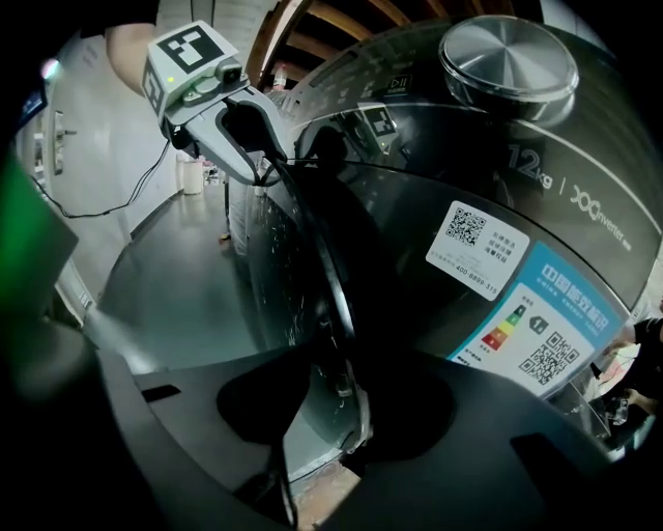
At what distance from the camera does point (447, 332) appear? 7.5 cm
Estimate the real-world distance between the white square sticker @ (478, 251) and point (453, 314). 3.6 cm
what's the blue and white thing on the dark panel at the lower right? An energy label
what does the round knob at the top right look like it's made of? It looks like brushed metal, or plastic with a metallic finish.
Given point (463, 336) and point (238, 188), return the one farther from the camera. point (238, 188)
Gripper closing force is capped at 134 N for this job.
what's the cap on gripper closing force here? The gripper closing force is capped at 134 N.
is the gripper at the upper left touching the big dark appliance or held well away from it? It's right at the edge of the appliance, with its jaw tips touching or nearly touching it.
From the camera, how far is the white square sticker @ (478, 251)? 6.0 cm
